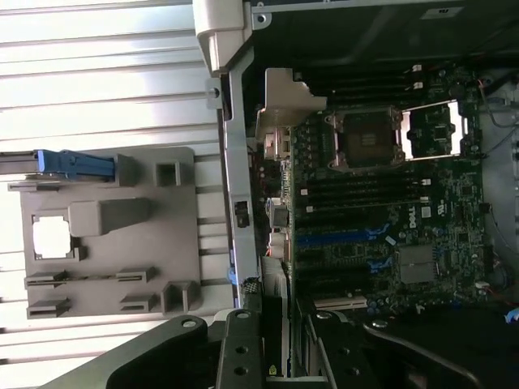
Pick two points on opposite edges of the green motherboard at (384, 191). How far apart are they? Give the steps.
Real span ~ 26.4 cm
Edges: (376, 100), (395, 313)
Span in the image = sqrt((395 - 376)**2 + (313 - 100)**2) = 214 px
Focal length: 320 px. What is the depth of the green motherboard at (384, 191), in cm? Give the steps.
Distance from the camera = focal length * real span / span in the image = 320 * 26.4 / 214 = 39.5 cm
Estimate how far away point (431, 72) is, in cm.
38.9
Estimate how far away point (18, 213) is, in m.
0.404
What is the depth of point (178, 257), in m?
0.406
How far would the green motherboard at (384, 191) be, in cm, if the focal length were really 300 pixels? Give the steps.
Distance from the camera = focal length * real span / span in the image = 300 * 26.4 / 214 = 37.0 cm
